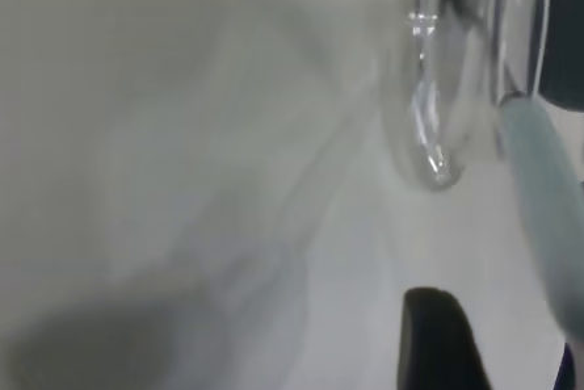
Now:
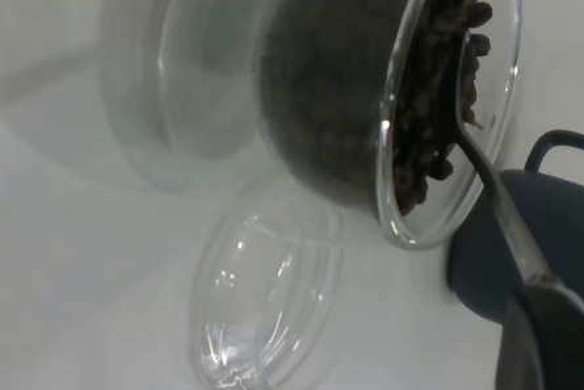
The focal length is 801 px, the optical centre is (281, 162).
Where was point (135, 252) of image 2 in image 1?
out of view
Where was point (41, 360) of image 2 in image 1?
[282, 41]
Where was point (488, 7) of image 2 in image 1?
out of view
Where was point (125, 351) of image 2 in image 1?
[347, 61]
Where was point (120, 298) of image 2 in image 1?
out of view
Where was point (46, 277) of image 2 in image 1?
out of view
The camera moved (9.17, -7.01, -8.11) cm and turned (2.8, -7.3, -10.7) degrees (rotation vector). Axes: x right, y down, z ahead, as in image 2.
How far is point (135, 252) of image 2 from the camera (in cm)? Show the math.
In image 1: out of view, so can't triangulate
Depth by eye ≈ 25.4 cm
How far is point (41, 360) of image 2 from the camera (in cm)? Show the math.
In image 1: (282, 41)
Lens distortion: small
Without the rotation = (282, 41) rotated by (-2.8, 7.3, 10.7) degrees = (403, 91)
Shift in x = 403 - 41 = 362 px
Pixels from centre = 403 - 281 = 122 px
Depth = (focal length · move right - pixels from centre · move ahead) / shift = (801 · 9.17 - 122 · (-8.11)) / 362 = (7345.17 - (-989.42)) / 362 = 8334.59 / 362 = 23.0 cm
